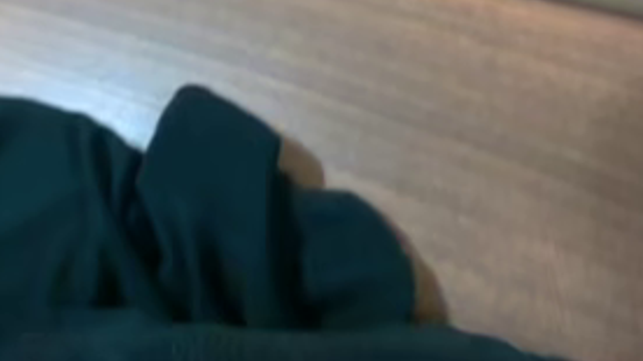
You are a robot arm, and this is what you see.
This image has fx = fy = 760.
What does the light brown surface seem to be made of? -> Wood or a wood-look material.
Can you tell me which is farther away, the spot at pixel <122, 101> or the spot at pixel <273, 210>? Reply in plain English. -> The spot at pixel <122, 101> is further away.
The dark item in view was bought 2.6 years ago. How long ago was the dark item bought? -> It was bought 2.6 years ago.
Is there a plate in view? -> No, there isn't one.
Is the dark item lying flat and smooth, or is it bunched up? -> It is bunched up, with several folds.
